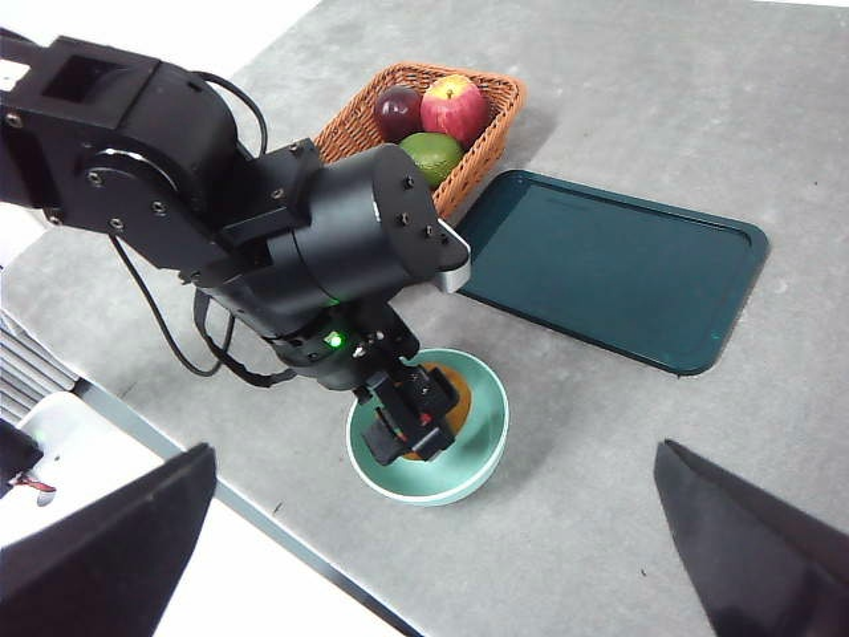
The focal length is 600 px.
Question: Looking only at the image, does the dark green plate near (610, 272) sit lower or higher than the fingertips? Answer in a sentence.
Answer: The dark green plate near (610, 272) is higher in the image.

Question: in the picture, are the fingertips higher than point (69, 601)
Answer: Yes.

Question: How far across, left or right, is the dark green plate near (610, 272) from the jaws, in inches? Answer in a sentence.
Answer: The lateral move that lines the hand up with the dark green plate near (610, 272) is 6.1 inches to the right.

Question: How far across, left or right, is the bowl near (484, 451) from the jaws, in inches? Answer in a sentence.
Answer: The lateral move that lines the hand up with the bowl near (484, 451) is 1.4 inches to the right.

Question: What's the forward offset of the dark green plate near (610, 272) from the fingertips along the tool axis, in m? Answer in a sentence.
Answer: The remaining forward travel before the fingers are even with the dark green plate near (610, 272) is 0.404 meters.

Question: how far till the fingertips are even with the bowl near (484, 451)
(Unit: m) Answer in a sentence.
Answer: Moving straight along its axis, the tool tip reaches the level of the bowl near (484, 451) after 0.264 meters.

